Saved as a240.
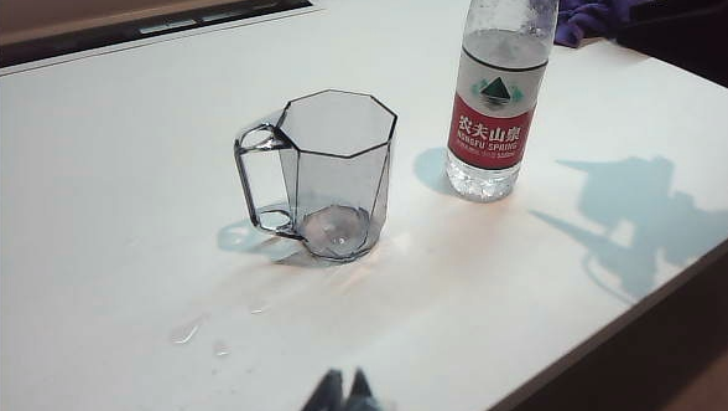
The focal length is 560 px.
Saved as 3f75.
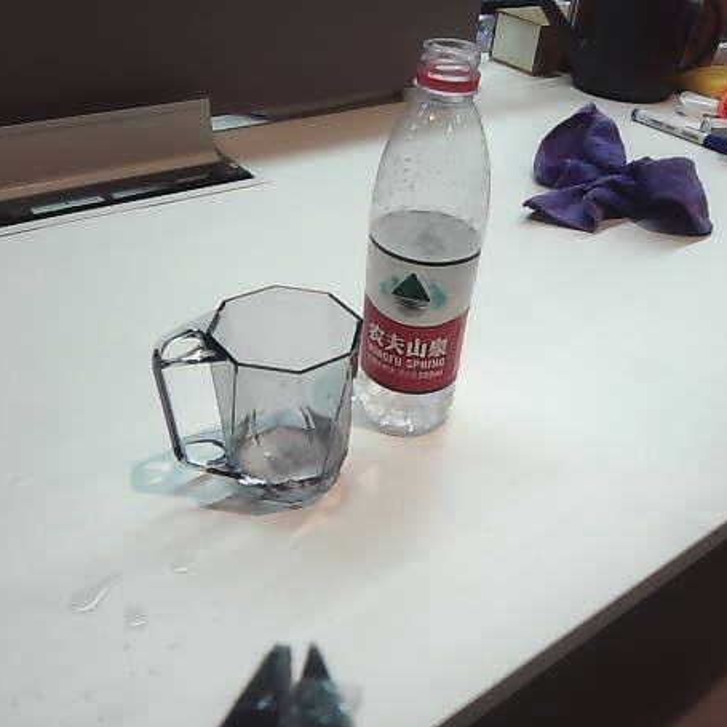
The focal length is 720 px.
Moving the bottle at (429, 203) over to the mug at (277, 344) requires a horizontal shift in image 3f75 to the left.
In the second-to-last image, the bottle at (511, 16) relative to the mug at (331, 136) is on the right.
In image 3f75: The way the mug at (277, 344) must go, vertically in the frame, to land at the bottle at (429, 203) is up.
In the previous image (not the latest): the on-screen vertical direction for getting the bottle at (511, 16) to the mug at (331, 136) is down
